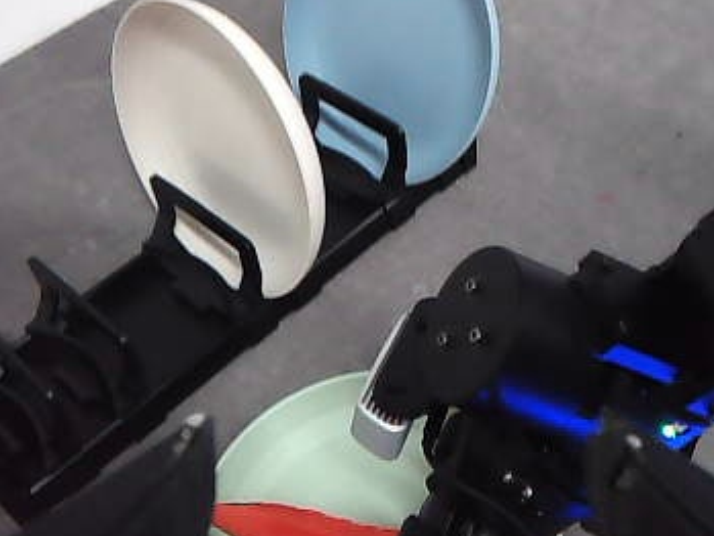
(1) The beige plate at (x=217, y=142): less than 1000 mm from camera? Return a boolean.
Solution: True
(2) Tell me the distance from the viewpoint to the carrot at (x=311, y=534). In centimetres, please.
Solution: Depth: 51.7 cm.
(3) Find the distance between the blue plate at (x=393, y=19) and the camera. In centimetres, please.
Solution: Maybe 66.9 cm.
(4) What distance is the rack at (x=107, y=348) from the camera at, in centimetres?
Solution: That's 61.2 cm.
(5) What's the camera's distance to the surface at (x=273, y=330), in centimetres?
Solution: The depth is 63.6 cm.
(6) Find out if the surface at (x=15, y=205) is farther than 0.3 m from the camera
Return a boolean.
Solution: True
